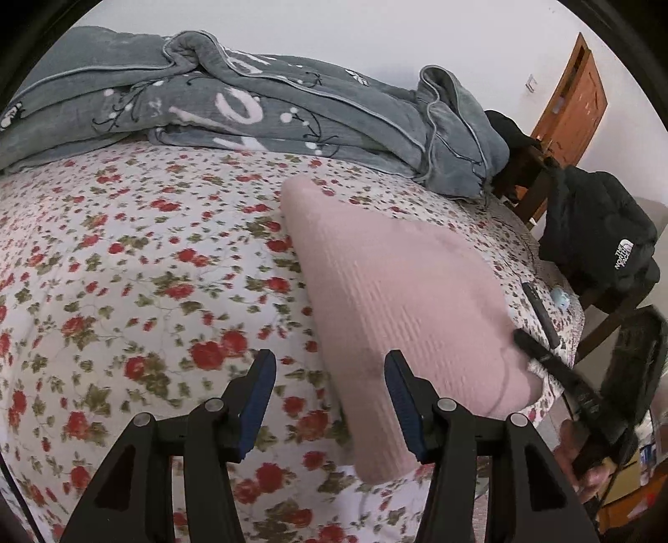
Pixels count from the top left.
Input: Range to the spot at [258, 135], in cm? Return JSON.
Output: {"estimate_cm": 40.4}
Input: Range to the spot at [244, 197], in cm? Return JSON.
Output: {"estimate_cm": 31.0}
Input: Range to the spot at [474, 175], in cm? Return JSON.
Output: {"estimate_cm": 55.9}
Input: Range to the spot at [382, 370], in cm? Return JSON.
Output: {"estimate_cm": 12.6}
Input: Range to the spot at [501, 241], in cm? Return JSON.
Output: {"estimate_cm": 56.3}
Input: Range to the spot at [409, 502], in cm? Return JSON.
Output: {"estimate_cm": 15.2}
